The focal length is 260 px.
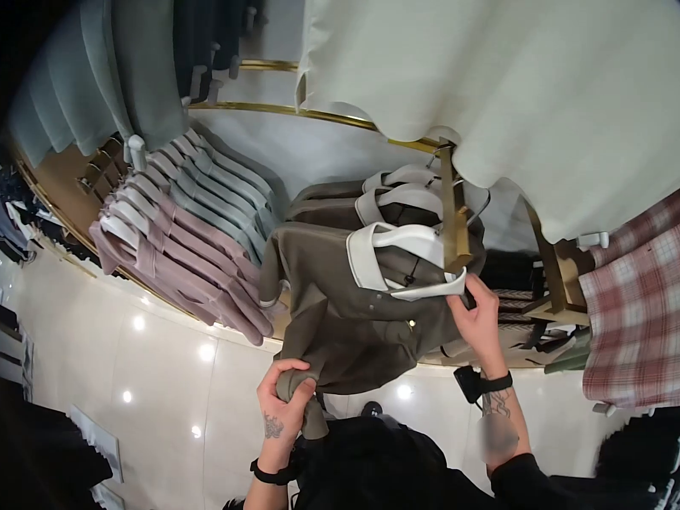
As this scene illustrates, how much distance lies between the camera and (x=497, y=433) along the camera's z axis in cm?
29.0

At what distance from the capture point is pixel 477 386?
0.357 meters

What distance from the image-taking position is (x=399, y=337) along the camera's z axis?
55.4cm

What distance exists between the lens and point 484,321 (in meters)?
0.335

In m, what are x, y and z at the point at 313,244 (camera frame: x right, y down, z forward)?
(-0.041, -0.017, 0.408)

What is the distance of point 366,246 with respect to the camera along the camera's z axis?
359 millimetres

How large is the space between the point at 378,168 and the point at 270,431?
1.799ft

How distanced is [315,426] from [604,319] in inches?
18.06

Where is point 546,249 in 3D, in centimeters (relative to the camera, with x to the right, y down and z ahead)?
(36.8, -1.4, 36.1)

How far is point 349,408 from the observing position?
4.201 ft

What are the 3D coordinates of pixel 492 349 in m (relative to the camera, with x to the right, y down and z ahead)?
(0.229, 0.146, 0.330)

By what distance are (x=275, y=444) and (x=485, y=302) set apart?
1.194 ft

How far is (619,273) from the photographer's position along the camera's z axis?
0.210 metres

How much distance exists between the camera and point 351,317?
59.5cm

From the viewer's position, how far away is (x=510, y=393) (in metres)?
0.306
